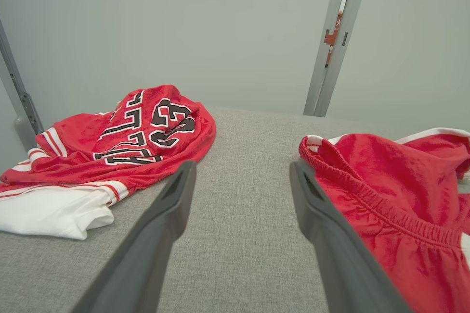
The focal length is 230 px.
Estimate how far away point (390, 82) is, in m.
0.692
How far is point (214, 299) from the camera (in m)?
0.175
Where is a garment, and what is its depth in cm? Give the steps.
Position in the image: (103, 155)
Endpoints: (2, 230), (187, 98)
Size in the image = sqrt((187 - 2)**2 + (230 - 98)**2) = 227 px
Physical size ~ 26.0 cm
Distance = focal length * physical size / size in the image = 230 * 26.0 / 227 = 26.3 cm
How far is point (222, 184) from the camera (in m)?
0.266
